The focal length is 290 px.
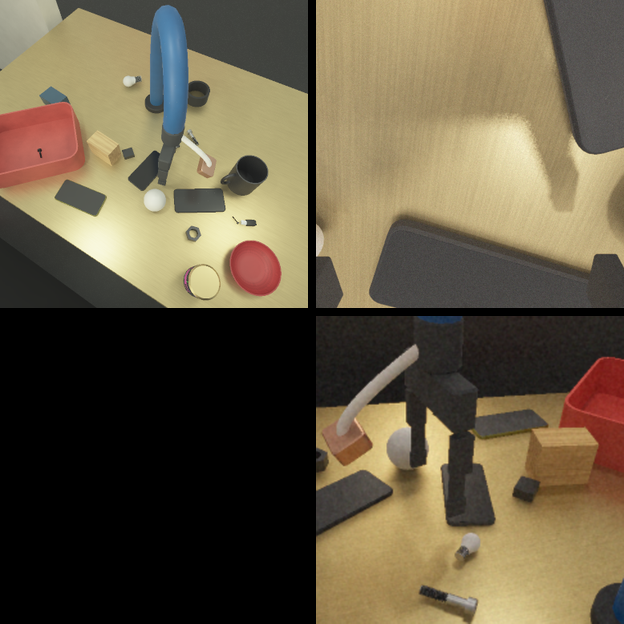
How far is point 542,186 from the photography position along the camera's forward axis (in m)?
0.148

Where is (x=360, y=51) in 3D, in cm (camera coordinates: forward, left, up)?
(12.2, 4.5, 4.2)

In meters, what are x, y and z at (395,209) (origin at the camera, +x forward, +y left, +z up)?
(0.160, 0.041, -0.030)

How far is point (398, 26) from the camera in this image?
116mm

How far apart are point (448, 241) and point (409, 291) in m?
0.048

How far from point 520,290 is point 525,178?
0.248 ft

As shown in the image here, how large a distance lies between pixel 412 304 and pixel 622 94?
17.0cm

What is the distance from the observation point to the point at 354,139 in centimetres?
14.1

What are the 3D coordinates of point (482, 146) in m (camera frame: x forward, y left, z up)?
(0.139, -0.006, 0.004)

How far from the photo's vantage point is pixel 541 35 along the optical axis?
0.375 feet

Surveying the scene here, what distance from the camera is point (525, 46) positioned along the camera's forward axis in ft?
0.382

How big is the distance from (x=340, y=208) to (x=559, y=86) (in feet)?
0.424

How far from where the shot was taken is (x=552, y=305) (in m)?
0.179

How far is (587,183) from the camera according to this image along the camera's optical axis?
0.477ft

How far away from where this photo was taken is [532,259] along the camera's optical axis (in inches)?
6.59

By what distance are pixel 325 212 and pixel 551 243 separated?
0.422ft

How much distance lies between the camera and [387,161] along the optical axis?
146 mm
